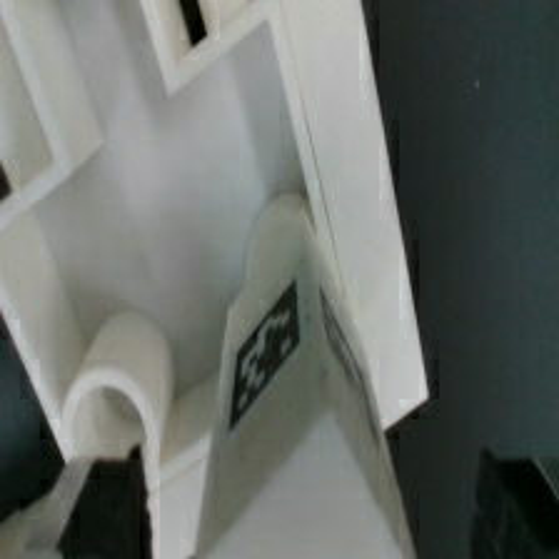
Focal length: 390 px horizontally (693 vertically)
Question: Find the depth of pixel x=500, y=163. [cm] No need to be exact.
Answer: 15

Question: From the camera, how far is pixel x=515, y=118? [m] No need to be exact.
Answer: 0.15

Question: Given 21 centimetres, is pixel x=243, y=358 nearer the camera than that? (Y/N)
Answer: Y

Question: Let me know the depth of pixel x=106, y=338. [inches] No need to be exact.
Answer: 6

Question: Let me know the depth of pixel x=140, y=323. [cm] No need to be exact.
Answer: 15

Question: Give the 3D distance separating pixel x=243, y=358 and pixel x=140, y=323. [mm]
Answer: 68

